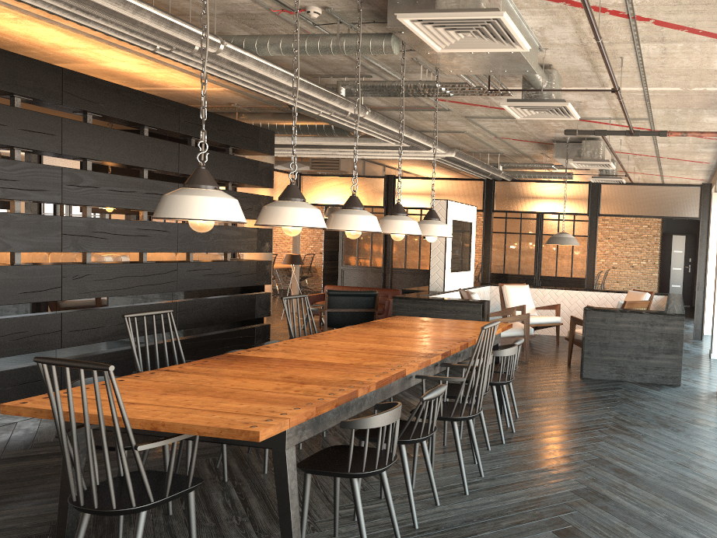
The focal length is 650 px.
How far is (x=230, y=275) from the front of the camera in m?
7.87

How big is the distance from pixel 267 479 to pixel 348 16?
3.21 m

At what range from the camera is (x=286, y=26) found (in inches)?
211

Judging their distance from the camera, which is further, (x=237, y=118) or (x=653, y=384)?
(x=237, y=118)

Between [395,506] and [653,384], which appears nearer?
[395,506]

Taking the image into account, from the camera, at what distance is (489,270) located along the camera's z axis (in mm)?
11876

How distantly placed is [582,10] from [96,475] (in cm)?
371

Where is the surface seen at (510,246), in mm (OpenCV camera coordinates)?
(2970, -458, 12785)

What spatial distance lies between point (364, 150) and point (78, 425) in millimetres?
6643

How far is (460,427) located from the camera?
4966mm

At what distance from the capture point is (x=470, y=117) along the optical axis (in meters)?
8.11

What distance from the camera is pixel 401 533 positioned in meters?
3.40

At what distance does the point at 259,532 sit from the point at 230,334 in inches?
177

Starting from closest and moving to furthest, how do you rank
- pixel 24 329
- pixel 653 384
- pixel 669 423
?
pixel 669 423, pixel 24 329, pixel 653 384

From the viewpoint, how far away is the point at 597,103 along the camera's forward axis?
21.8 ft

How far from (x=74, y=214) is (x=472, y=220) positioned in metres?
10.9

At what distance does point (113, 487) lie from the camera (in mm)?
2752

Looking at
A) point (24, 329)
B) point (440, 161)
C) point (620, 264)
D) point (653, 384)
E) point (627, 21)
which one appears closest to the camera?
point (627, 21)

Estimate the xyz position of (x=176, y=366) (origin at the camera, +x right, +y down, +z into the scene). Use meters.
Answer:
(-0.91, 0.52, 3.88)

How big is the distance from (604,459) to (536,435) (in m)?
0.73

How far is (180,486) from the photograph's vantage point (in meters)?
2.97

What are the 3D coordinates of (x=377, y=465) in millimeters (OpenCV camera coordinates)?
(90, 893, 3032)

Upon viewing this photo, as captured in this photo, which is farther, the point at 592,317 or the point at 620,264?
the point at 620,264
